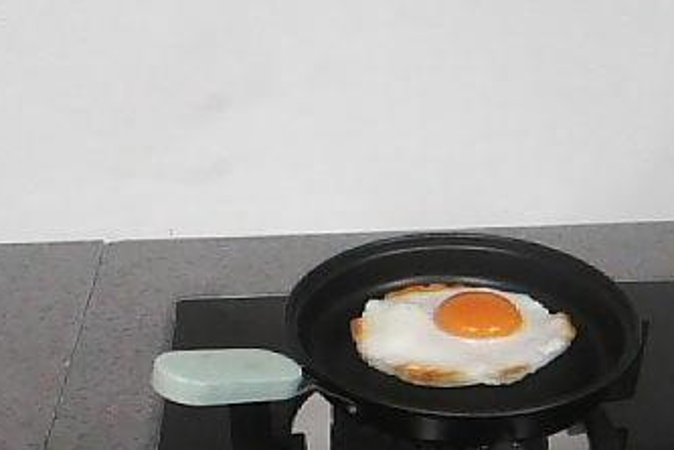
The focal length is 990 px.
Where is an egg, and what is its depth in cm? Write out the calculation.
Location: (428, 333)
Edge pixels: (353, 335), (573, 335)
Apparent size = 573 - 353 = 220 px
True size ≈ 10.5 cm
Distance = focal length · true size / apparent size = 990 · 10.5 / 220 = 47.2 cm
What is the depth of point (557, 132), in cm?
72.5
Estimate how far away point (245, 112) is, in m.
0.705
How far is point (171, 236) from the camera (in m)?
0.753
